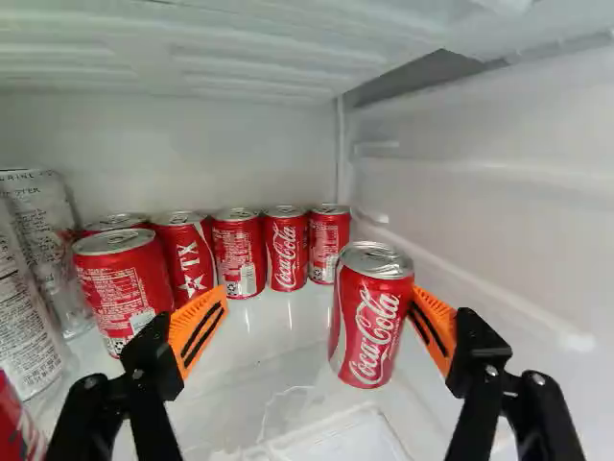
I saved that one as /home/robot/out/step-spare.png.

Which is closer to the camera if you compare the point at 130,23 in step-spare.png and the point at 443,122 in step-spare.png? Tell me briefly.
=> I'd say the point at 130,23 in step-spare.png.
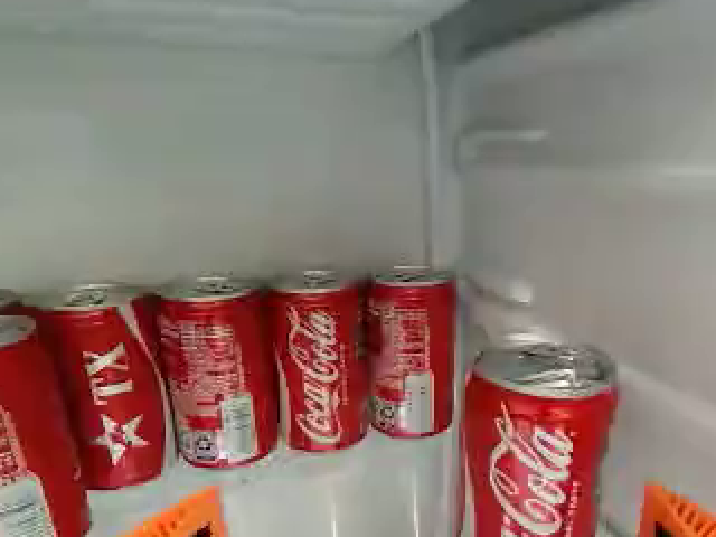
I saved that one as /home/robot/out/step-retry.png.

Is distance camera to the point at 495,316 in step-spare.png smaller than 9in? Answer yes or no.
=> yes
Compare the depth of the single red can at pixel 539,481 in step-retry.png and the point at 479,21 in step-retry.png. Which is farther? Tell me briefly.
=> The point at 479,21 in step-retry.png is farther.
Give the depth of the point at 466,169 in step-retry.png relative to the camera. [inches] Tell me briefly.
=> 14.0in.
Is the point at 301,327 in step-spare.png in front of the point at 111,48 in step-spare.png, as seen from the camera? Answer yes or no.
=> no
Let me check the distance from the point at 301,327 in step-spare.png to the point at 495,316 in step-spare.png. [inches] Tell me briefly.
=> Best guess: 10.2in.
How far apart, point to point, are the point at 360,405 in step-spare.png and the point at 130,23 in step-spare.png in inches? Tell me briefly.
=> Straight line: 17.4in.
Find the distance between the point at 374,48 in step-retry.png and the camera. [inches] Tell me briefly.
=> 12.6in or so.
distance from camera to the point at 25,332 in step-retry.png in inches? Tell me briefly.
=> 9.5in from the camera.
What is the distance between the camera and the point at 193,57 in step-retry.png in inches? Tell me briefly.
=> Close to 13.0in.
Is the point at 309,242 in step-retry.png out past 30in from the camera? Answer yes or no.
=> no
